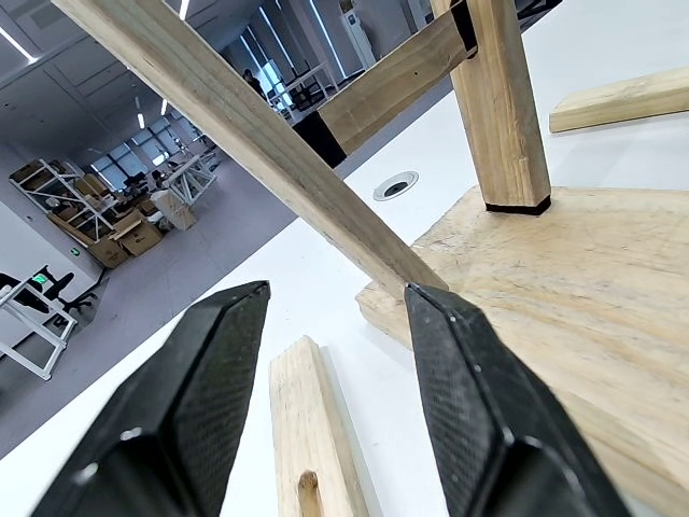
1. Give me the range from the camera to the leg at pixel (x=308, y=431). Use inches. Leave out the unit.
7
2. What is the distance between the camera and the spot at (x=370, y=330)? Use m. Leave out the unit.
0.23
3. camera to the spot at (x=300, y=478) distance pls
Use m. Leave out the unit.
0.15
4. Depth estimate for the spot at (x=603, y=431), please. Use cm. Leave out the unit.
11
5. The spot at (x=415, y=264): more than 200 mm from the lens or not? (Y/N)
N.
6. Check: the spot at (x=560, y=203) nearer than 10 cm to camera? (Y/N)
N.
